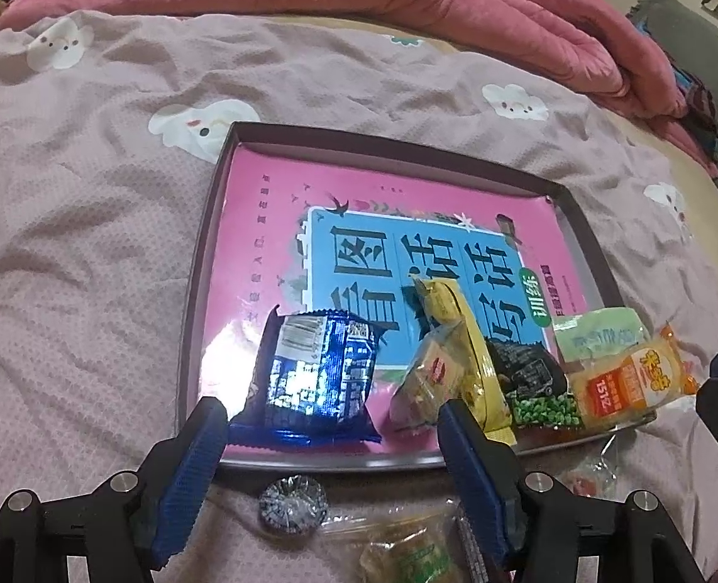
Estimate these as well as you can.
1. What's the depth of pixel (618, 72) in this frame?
69 centimeters.
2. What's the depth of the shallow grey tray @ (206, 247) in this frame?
20 centimeters.
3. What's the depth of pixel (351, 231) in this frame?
26 centimeters.
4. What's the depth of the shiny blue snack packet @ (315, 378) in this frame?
17 centimeters.
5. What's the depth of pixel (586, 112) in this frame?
45 centimeters.
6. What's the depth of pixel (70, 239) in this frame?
19 centimeters.
